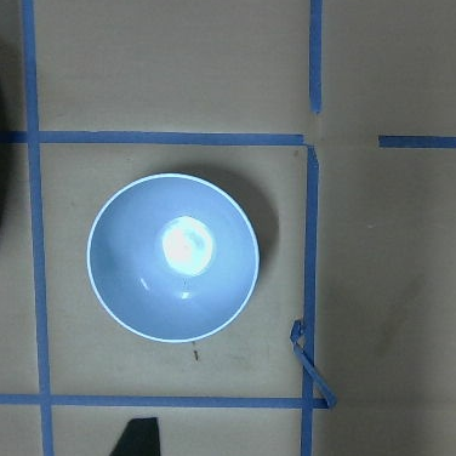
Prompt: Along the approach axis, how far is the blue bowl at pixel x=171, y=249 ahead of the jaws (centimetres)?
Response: Approx. 33.6 cm.

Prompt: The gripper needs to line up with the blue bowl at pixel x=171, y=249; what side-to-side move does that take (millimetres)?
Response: 119 mm to the left.

